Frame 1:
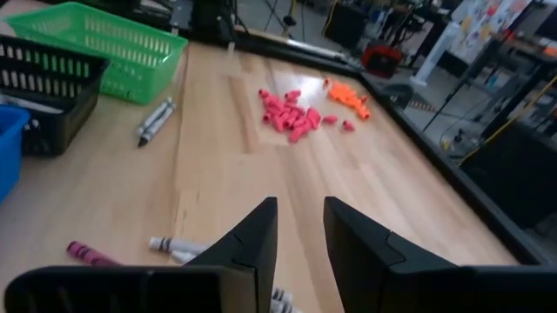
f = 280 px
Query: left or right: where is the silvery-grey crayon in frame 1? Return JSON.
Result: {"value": "left"}
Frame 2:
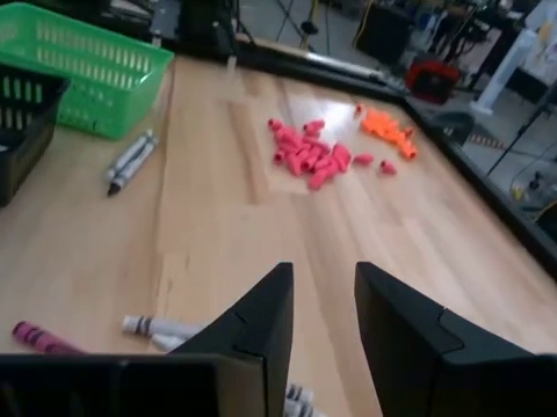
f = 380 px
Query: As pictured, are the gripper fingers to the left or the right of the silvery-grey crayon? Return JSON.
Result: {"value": "right"}
